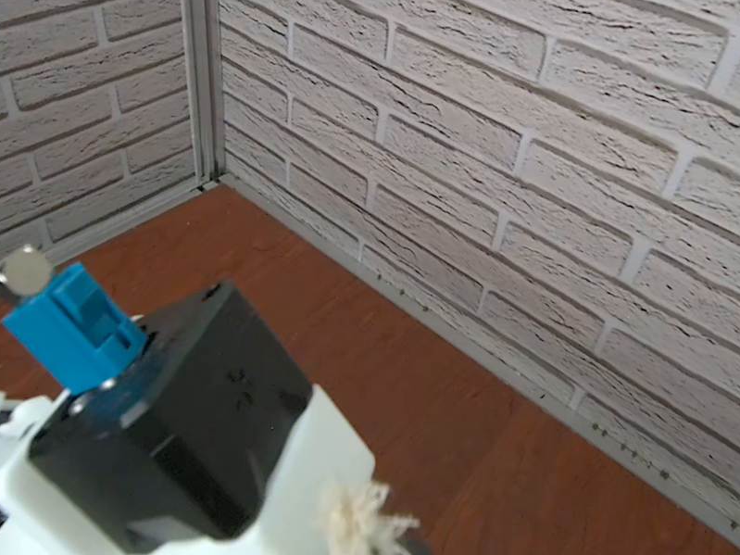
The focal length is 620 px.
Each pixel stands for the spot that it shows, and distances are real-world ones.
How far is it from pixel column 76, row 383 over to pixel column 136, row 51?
Looks like 31 inches.
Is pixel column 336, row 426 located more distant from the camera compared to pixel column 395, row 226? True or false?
false
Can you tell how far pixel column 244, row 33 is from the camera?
Pixel column 244, row 33 sits about 32 inches away.
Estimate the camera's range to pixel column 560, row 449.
Somewhere near 26 inches.
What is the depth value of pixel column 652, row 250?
22 inches.
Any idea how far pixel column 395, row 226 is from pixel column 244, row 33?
It comes to 12 inches.
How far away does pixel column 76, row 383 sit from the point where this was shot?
Close to 4 inches.
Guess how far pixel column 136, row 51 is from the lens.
31 inches.
